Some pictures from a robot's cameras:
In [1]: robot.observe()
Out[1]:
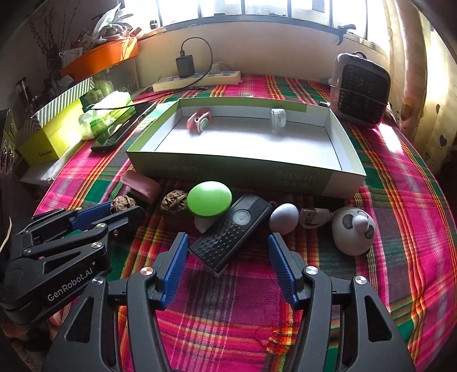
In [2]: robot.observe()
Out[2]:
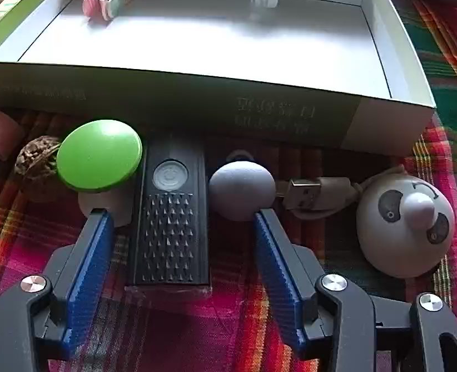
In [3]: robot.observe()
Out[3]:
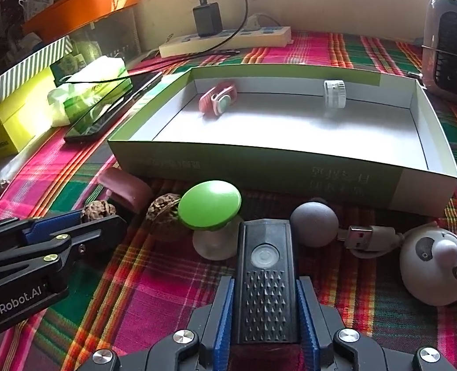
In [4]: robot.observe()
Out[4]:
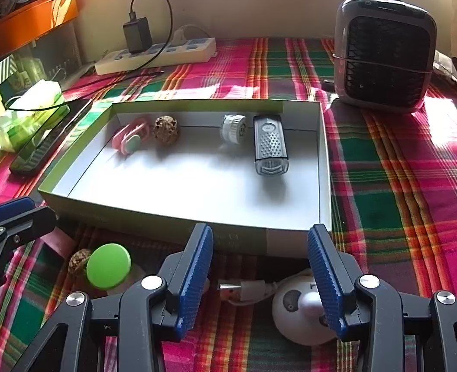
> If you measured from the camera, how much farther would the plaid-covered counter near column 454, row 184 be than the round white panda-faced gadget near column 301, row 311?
5 cm
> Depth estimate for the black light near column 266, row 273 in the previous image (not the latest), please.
11 cm
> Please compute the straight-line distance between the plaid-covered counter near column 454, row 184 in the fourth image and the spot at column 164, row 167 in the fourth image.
28 cm
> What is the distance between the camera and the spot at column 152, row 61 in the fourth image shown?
44 cm
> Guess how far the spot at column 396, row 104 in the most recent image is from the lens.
25 cm
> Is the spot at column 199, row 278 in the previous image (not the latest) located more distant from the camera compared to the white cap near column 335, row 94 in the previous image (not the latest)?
no
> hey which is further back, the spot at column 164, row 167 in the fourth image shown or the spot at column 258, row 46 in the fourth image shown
the spot at column 258, row 46 in the fourth image shown
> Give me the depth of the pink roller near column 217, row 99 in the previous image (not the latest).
25 cm
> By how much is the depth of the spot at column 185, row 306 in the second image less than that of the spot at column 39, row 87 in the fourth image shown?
23 cm
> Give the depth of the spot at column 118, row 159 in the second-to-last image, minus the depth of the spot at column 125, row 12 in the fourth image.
-28 cm
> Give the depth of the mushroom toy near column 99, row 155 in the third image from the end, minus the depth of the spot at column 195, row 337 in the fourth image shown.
-3 cm
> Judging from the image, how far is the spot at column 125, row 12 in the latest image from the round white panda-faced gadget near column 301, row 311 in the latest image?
65 cm
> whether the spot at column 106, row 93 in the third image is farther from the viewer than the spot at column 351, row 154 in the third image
yes
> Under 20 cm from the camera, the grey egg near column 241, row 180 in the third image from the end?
yes
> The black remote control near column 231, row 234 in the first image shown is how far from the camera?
11 cm
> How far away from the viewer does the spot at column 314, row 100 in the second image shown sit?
13 cm
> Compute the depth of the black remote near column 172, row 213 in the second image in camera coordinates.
11 cm
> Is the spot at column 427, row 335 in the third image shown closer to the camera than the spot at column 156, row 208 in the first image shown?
yes
